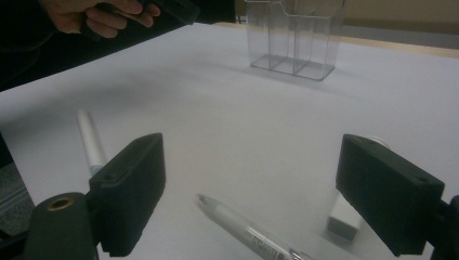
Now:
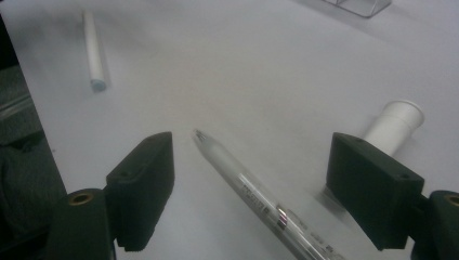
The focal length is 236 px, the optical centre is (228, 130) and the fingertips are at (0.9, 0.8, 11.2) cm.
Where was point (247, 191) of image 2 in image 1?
[258, 241]
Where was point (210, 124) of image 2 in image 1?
[210, 187]
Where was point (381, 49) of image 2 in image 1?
[339, 101]
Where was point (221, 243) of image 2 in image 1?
out of view
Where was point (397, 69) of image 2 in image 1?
[358, 115]
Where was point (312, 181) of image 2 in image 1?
[315, 221]
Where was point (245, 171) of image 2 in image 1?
[251, 224]
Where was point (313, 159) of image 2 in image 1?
[310, 201]
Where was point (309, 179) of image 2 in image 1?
[311, 219]
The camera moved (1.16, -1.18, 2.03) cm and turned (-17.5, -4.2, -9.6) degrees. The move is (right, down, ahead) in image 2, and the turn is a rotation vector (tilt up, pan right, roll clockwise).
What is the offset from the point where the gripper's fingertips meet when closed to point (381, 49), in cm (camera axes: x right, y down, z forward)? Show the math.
Same point in image 1: (339, 101)
Lens distortion: small
Corrected for the turn = (339, 101) rotated by (17.5, 4.2, 9.6) degrees = (381, 44)
Parallax in y = 44 - 49 = -5 px, too small to triangulate
Depth ~ 24.0 cm
Right of the camera ~ 15.8 cm
Down from the camera ~ -8.4 cm
Offset = (right, down, depth) - fingertips = (15.8, -8.4, 24.0) - (0.9, 0.8, 11.2) = (14.9, -9.2, 12.8) cm
Would closing now pinch that exact spot? no
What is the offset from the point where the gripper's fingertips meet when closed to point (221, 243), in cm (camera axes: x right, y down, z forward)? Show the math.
Same point in image 1: out of view, so can't triangulate
Depth ~ 14.5 cm
Right of the camera = (x - centre x) * depth / focal length = (221 - 228) * 14.5 / 236 = -0.4 cm
Down from the camera = (y - centre y) * depth / focal length = (243 - 130) * 14.5 / 236 = 6.9 cm
Offset = (right, down, depth) - fingertips = (-0.4, 6.9, 14.5) - (0.9, 0.8, 11.2) = (-1.3, 6.1, 3.3) cm
Would closing now pinch that exact spot? no
